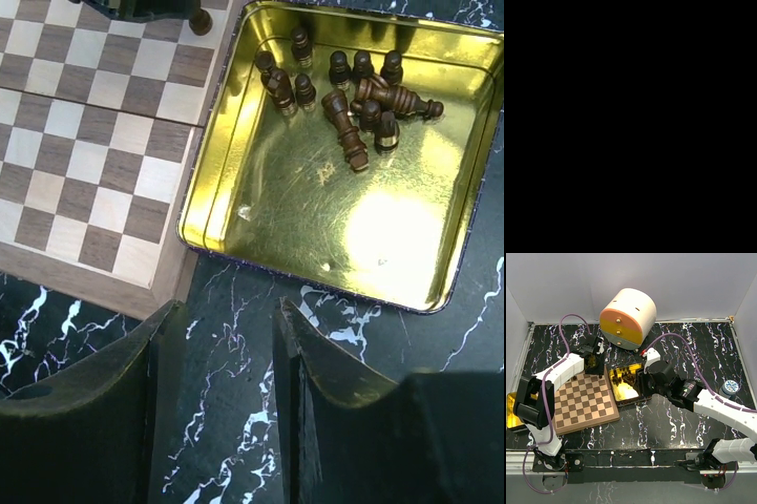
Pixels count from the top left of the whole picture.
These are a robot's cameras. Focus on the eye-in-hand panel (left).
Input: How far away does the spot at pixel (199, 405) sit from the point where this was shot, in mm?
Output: Somewhere near 335 mm.
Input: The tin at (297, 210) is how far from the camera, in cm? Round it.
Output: It's about 32 cm away.
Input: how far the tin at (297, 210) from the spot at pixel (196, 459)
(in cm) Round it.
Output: Estimated: 20 cm.
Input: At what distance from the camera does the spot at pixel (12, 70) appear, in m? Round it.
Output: Close to 0.37 m.
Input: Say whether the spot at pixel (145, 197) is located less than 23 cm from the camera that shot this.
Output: No.
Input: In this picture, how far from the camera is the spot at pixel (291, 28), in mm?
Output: The depth is 315 mm.
